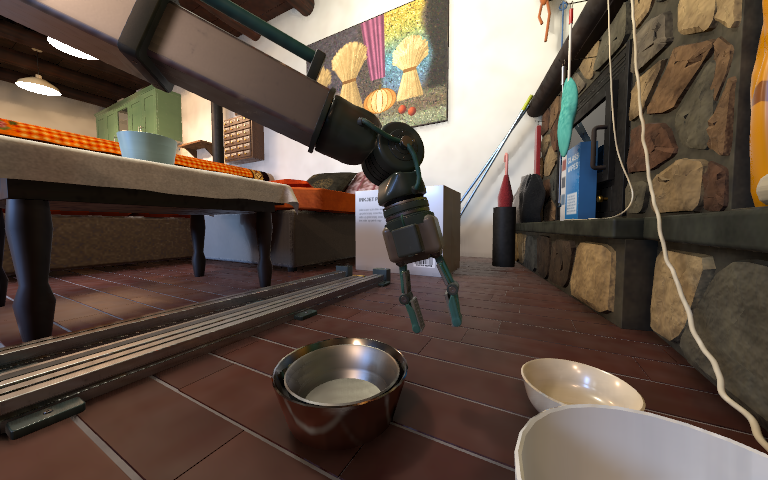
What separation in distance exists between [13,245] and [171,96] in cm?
464.8

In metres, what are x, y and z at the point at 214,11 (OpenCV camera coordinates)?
(-1.744, -2.352, 2.793)

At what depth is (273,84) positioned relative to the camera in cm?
29.5

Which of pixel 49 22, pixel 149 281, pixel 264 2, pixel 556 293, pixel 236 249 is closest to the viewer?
pixel 49 22

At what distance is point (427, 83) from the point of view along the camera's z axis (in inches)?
89.12

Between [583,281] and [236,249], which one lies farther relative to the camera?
[236,249]

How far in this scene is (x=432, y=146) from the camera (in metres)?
2.29

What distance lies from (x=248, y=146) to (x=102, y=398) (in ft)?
10.72

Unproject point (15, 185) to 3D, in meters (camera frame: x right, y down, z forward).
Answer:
(-0.740, -0.109, 0.545)

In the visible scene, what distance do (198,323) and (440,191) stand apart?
1.04 m

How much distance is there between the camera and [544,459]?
207 mm

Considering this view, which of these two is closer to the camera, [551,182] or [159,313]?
[159,313]

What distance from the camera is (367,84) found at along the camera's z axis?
253.5 cm

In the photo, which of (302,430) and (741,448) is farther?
(302,430)

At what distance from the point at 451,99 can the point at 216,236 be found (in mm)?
2008

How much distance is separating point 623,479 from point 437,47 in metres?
2.67

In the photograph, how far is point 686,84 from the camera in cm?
67.2

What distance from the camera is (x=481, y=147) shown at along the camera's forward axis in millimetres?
2106

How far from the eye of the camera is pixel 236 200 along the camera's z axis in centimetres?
95.5

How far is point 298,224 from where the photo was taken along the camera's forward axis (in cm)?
141.2

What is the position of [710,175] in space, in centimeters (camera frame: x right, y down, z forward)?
(72.2, -14.3, 60.0)

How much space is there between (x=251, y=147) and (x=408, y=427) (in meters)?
3.48

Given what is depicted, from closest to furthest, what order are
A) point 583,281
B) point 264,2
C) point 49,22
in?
point 49,22 → point 583,281 → point 264,2
